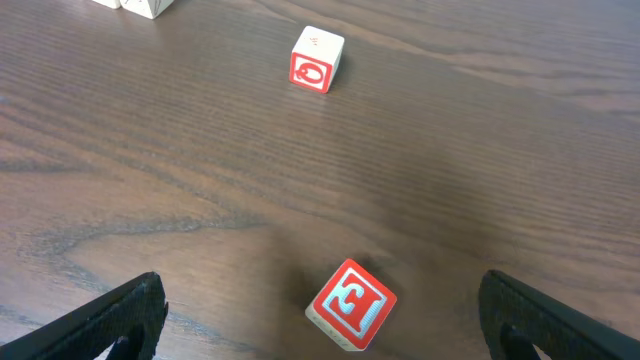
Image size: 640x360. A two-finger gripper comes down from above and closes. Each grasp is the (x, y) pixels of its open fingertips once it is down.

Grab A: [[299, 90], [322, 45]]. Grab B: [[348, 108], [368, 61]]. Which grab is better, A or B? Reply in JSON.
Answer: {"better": "A", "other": "misses"}

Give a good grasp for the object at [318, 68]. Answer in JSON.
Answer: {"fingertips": [[283, 56], [348, 80]]}

